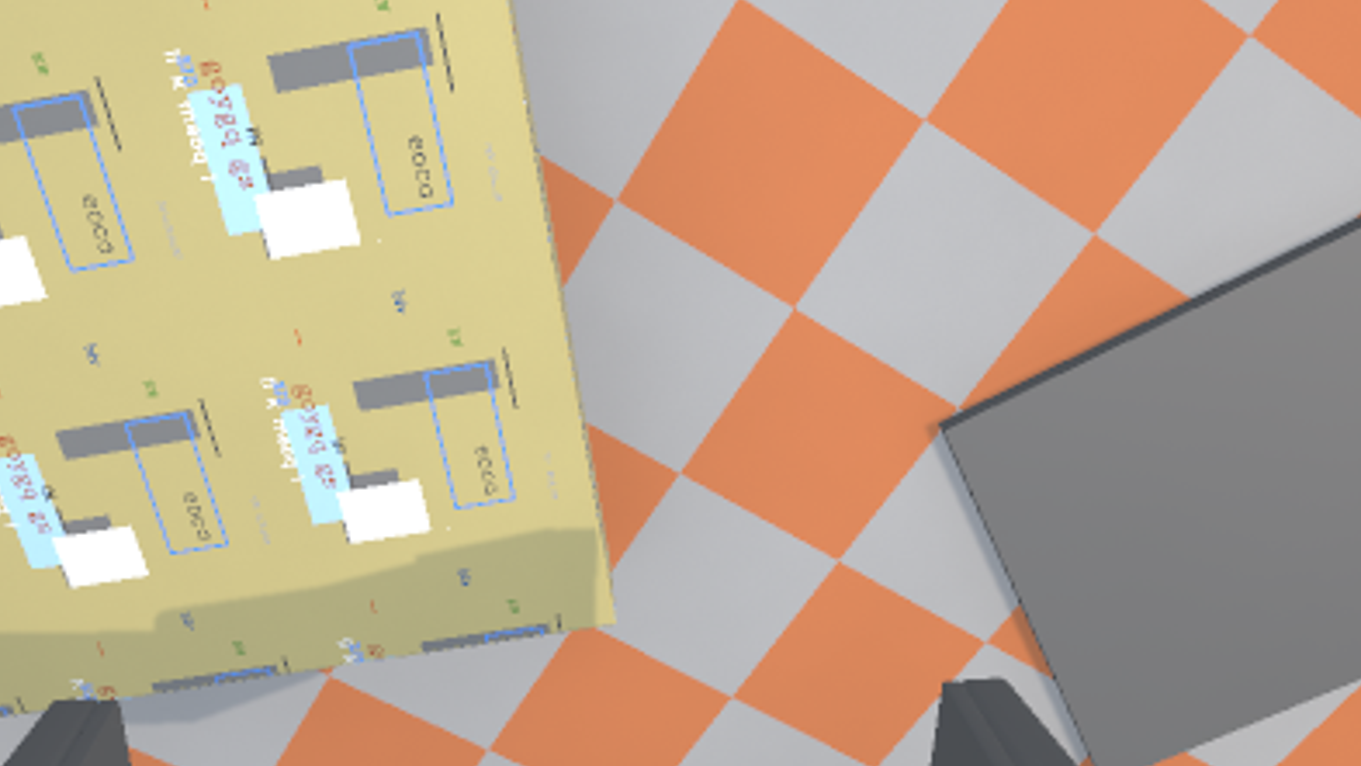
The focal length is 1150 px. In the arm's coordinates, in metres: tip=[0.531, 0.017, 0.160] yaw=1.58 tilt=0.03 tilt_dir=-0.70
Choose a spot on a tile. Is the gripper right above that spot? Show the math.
Tile: at (1269, 486)
Where the gripper would land: (539, 524)
Error right in the image ≈ 0.139 m
Error up in the image ≈ -0.004 m
Image right, in the arm's axes = (cos(yaw), sin(yaw)) = (cos(1.58), sin(1.58)) = (-0.009, 1.000)
Image up, in the arm's axes = (-sin(yaw), cos(yaw)) = (-1.000, -0.009)
Move = error right × image right + error up × image up = 0.139 × (-0.009, 1.000) + (-0.004) × (-1.000, -0.009) = (0.003, 0.139) m
New position = tip + move = (0.531, 0.017) + (0.003, 0.139) = (0.534, 0.156) m
Length of the move = √(0.003² + 0.139²) = 0.139 m
Lined up (within 0.02 m)? 0.139 ≥ 0.02, so no
